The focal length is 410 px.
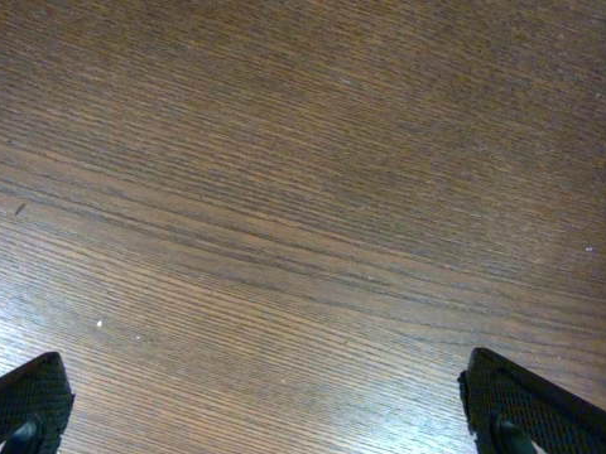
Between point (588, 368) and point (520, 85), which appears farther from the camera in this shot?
point (588, 368)

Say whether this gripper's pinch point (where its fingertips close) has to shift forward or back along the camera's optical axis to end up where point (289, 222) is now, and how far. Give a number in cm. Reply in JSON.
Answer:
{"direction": "forward", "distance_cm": 7.7}

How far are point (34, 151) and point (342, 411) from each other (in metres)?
0.17

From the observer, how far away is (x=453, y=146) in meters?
0.17

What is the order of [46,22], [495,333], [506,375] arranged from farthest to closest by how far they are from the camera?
[495,333] > [46,22] > [506,375]

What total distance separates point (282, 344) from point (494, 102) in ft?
0.44

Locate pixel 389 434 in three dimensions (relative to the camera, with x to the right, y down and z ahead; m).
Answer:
(0.039, 0.095, 0.190)

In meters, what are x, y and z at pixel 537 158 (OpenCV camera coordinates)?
(0.095, -0.028, 0.174)

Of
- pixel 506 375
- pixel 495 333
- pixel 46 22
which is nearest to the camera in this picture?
pixel 506 375

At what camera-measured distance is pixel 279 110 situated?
16.5 centimetres

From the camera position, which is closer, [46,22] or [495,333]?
[46,22]

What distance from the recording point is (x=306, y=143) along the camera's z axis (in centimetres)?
16.7

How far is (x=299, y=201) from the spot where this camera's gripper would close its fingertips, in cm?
8.8

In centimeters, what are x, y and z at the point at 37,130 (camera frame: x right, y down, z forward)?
(-10.9, -4.0, 15.9)

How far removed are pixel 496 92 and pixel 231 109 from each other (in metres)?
0.11

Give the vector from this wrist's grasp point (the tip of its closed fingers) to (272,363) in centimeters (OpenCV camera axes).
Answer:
(-0.5, 2.7, 8.6)

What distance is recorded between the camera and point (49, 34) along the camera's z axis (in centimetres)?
15.4

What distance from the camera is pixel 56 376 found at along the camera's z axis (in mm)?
86

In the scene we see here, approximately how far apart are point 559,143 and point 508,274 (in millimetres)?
57

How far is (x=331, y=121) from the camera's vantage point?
16.7 cm

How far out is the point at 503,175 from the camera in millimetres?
175

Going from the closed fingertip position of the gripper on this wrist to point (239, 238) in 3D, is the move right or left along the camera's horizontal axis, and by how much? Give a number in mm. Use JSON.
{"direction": "left", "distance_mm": 18}

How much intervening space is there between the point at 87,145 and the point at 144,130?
2.5 centimetres

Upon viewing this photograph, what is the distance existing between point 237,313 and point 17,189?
10.7 cm

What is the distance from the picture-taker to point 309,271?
17.6 centimetres

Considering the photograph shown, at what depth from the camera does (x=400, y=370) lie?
18.5 centimetres
